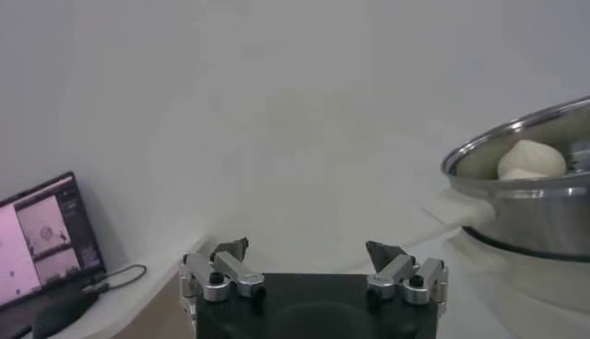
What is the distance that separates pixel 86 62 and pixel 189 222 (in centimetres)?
45.7

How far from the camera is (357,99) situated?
2.185ft

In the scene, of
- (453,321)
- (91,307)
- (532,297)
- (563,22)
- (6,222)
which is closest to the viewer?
(532,297)

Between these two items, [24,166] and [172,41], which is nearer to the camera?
[172,41]

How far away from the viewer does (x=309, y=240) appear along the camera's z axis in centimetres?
71.4

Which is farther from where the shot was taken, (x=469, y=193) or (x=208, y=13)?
(x=208, y=13)

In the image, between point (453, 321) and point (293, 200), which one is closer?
point (453, 321)

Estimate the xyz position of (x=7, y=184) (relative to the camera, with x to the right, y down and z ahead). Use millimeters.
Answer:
(-747, 27, 784)

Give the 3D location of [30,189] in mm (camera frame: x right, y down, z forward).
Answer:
(-660, 37, 753)

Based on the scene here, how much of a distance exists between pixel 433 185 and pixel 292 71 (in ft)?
1.318

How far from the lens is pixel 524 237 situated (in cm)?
27.3

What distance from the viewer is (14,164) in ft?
2.543

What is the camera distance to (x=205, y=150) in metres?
0.719

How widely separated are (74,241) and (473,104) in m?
0.979

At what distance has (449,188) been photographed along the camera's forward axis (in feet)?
1.202

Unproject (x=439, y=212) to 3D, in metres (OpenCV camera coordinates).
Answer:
(0.158, 0.041, 0.332)

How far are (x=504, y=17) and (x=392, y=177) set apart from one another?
39.4 cm

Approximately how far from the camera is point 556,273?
26.5 cm

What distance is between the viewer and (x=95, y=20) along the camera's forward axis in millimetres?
708

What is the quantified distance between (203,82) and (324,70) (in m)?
0.278

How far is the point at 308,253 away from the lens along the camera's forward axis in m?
0.718

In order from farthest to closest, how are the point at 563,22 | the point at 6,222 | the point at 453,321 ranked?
1. the point at 6,222
2. the point at 563,22
3. the point at 453,321

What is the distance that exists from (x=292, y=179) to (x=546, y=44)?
59.2cm
